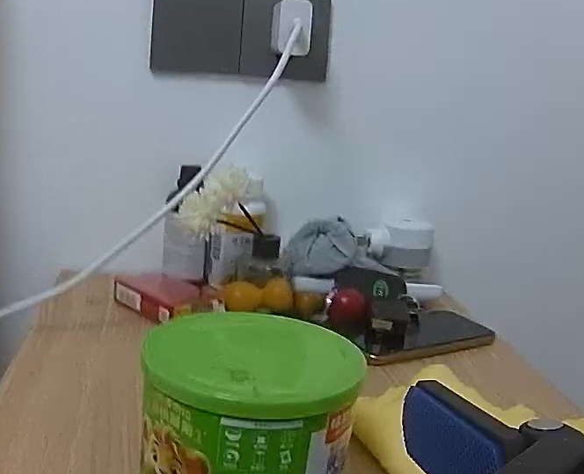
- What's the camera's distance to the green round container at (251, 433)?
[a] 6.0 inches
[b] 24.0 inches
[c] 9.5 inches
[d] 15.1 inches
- c
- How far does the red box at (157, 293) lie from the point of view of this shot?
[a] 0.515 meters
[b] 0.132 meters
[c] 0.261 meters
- a
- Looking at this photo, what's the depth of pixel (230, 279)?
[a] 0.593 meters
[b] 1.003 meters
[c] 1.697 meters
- a
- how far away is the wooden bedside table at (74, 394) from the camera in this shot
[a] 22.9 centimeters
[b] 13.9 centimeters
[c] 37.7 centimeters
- c
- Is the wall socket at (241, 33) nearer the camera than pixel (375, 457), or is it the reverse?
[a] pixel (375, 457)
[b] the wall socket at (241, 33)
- a
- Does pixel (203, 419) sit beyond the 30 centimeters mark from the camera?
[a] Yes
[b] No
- b
